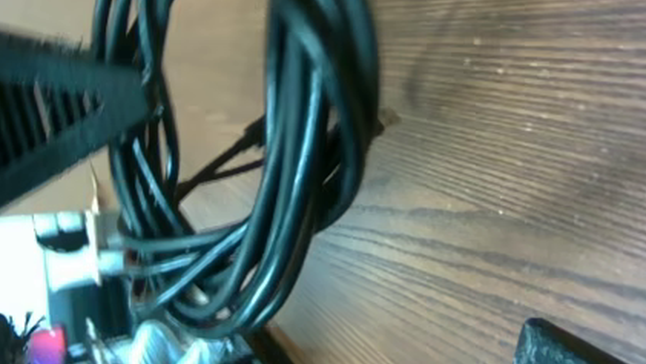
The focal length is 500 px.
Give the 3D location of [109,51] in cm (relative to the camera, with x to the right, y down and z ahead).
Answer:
(-6.9, -4.2, 15.4)

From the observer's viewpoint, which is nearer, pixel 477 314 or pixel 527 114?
pixel 527 114

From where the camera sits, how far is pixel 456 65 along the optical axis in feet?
0.82

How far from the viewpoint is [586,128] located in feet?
0.66

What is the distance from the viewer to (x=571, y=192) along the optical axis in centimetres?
20.8

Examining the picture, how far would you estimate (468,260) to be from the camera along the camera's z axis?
261 mm

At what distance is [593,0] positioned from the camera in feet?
0.63

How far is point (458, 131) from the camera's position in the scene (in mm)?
256

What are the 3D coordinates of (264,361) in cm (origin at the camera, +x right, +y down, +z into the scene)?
(-5.3, 16.1, 45.0)

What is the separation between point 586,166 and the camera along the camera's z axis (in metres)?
0.20

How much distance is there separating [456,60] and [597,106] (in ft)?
0.24

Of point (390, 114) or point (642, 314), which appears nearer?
point (642, 314)

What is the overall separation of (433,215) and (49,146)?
197 millimetres

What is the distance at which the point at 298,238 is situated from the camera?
110 mm

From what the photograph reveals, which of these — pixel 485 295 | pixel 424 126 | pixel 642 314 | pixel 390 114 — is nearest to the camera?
pixel 642 314

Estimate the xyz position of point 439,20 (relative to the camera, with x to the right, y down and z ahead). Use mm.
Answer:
(59, -82, 256)

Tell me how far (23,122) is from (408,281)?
0.23 meters

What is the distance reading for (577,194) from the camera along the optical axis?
0.678ft

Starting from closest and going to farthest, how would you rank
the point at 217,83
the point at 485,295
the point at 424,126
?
the point at 485,295 < the point at 424,126 < the point at 217,83

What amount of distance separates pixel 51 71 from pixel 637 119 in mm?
197

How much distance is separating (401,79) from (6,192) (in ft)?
0.69

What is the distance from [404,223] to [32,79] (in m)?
0.21

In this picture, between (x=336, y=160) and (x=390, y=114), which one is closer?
(x=336, y=160)
